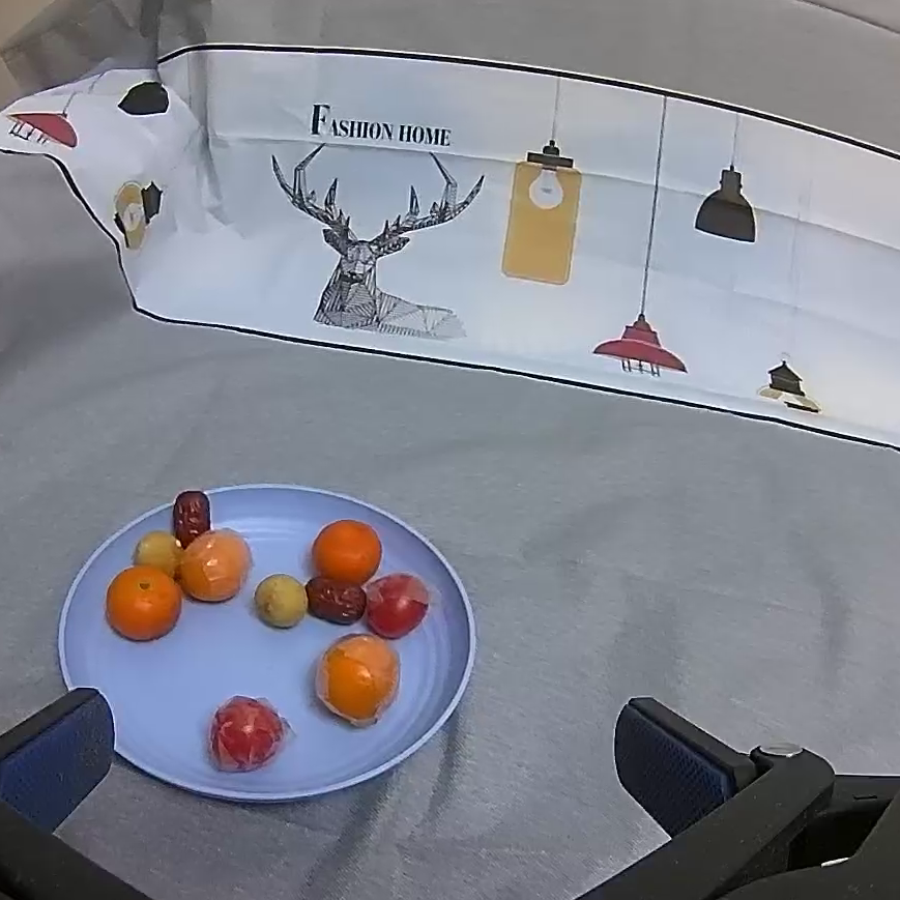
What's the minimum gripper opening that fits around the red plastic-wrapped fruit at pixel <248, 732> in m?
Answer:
0.033
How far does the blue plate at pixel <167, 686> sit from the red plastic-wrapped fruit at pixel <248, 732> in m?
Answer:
0.063
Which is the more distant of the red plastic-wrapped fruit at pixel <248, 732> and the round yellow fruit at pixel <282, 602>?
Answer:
round yellow fruit
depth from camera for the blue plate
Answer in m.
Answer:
0.355
